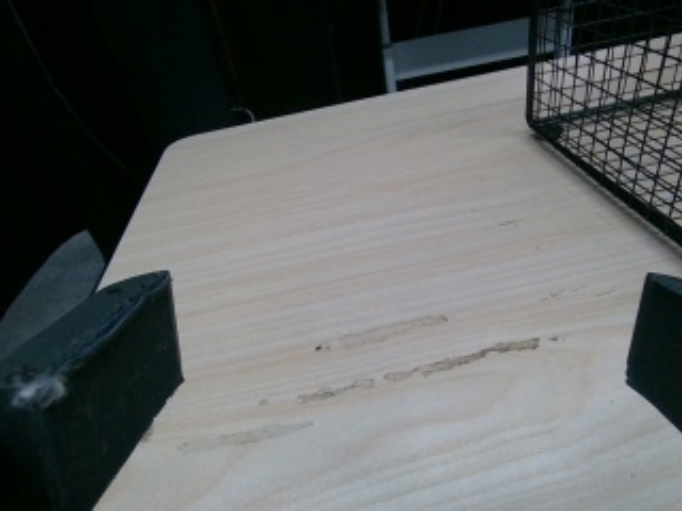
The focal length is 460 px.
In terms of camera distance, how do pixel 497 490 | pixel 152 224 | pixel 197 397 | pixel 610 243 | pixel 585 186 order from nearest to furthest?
pixel 497 490
pixel 197 397
pixel 610 243
pixel 585 186
pixel 152 224

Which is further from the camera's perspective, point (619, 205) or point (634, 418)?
point (619, 205)

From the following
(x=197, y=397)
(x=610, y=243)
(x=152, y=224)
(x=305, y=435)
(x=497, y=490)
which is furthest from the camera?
(x=152, y=224)

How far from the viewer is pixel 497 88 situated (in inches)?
17.17

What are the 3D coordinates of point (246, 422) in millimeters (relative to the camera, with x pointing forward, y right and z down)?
(178, -36, 64)

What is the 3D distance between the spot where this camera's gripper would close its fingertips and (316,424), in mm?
83

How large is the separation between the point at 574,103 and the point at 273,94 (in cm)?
157.4

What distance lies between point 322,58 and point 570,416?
177.9 cm

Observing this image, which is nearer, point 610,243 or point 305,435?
point 305,435

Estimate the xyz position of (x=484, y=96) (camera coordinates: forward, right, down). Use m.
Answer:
(0.424, 0.134, -0.148)

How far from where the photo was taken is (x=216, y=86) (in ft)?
4.72

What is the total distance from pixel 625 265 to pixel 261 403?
17.3 cm

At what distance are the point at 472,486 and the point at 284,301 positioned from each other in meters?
0.13

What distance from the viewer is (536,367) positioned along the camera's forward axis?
171 millimetres

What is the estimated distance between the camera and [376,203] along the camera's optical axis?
300 mm

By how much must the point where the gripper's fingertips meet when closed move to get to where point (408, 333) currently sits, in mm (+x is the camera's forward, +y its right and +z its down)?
(87, 14, 26)

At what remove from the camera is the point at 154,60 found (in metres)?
1.35

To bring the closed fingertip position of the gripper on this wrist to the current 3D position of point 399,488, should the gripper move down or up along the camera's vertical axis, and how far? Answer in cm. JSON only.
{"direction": "down", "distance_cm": 6.6}

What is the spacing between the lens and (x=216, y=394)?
0.19 metres

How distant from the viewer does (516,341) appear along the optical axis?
0.18m

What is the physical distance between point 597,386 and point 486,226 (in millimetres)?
115

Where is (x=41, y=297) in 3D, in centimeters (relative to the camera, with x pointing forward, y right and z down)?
(144.2, -91.0, 12.6)

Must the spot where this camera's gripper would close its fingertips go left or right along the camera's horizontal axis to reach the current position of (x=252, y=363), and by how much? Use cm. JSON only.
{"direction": "left", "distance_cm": 5.3}

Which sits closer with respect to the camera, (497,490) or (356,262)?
(497,490)

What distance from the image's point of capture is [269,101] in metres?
1.80

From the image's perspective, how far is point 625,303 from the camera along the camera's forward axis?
0.616ft
